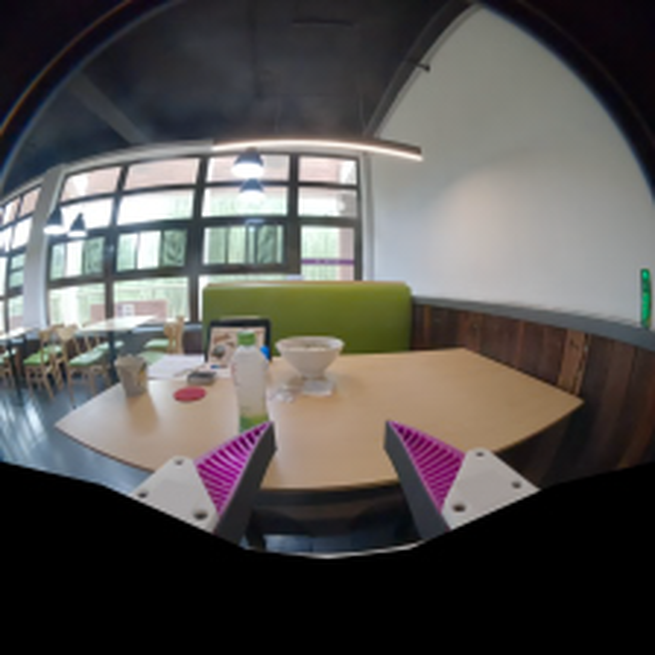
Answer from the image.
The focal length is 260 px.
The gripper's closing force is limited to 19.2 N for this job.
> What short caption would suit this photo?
Gripper facing a restaurant table
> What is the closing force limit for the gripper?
19.2 N
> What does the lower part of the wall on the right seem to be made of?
It seems to be made of dark wooden planks.
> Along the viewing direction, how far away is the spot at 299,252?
In this image, the depth of the spot at 299,252 is roughly 3.358 m.
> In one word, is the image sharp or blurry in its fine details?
Blurry
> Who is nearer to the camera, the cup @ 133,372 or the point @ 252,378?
Of the cup @ 133,372 and the point @ 252,378, the shallower in depth is the point @ 252,378.
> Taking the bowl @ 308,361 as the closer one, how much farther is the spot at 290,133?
Depth-wise, the spot at 290,133 exceeds the bowl @ 308,361 by 0.385 m.
